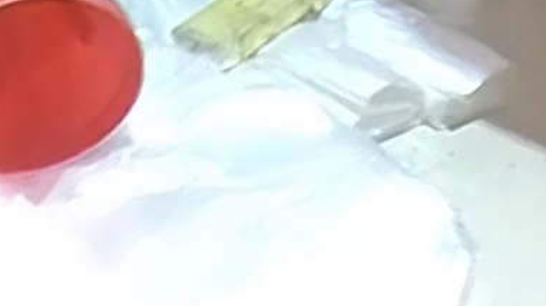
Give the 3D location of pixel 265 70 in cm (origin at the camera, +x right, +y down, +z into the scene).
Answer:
(-0.6, -7.1, 79.8)

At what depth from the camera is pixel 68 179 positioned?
0.637 metres

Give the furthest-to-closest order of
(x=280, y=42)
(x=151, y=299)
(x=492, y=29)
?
1. (x=492, y=29)
2. (x=280, y=42)
3. (x=151, y=299)

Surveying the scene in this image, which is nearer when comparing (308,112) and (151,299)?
(151,299)

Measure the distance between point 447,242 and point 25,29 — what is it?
1.177 feet

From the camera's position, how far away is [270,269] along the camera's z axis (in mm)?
628

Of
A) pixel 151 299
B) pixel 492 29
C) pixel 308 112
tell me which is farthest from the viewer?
pixel 492 29

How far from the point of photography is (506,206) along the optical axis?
0.704m

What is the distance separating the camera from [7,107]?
745 mm

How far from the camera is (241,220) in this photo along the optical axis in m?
0.649

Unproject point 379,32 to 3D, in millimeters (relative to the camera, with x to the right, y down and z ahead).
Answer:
(97, -111, 847)

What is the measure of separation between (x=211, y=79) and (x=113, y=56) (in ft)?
0.289

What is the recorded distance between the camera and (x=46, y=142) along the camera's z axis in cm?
76.4

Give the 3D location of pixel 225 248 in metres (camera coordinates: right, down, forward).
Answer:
(-0.033, 0.066, 0.640)

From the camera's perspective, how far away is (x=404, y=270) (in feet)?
2.089

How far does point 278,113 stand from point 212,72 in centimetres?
7.2

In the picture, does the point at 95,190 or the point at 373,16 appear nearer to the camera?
the point at 95,190

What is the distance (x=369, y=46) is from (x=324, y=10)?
0.284ft

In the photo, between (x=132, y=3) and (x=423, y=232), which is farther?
(x=132, y=3)

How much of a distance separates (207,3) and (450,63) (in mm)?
226

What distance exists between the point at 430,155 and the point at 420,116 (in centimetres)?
6.0

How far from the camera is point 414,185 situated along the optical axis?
70.5cm

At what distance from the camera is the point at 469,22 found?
1.186 metres
